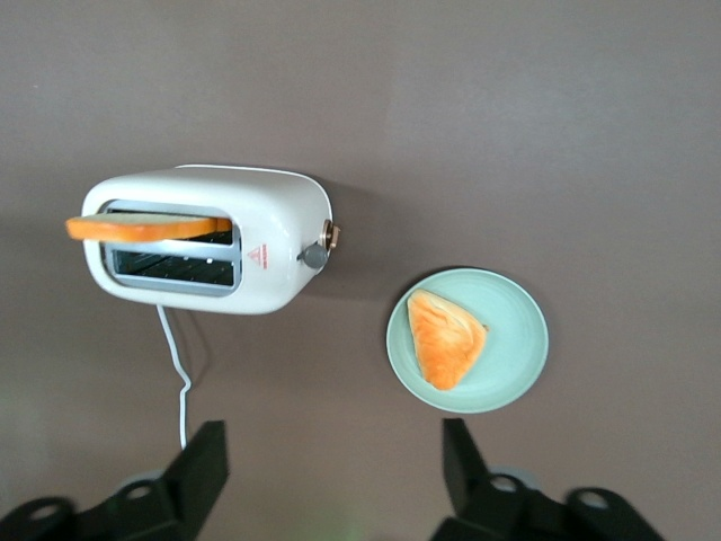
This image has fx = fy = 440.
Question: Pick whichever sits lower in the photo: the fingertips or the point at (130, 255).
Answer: the fingertips

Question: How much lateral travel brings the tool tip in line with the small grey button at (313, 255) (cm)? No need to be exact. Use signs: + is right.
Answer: -4

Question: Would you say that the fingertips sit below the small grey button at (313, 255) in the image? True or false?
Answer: true

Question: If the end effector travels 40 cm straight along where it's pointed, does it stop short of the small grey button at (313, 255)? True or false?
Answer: false

